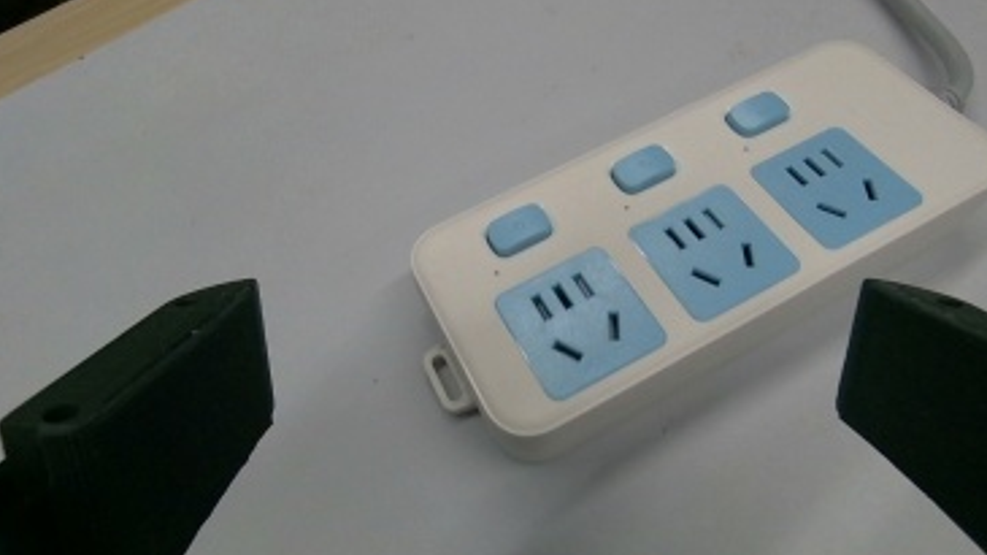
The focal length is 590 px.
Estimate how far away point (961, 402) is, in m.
0.074
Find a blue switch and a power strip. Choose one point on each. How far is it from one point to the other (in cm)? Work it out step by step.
Blue switch: pixel (761, 112), depth ≈ 18.0 cm
Power strip: pixel (639, 261), depth ≈ 16.0 cm
Offset across the image ≈ 6.3 cm
Depth offset = 18.0 − 16.0 = 2.0 cm
Total distance = √(offset across the image² + depth offset²) = √(6.3² + 2.0²) = 6.6 cm
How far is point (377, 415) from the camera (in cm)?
17.6
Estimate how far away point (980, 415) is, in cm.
7.2
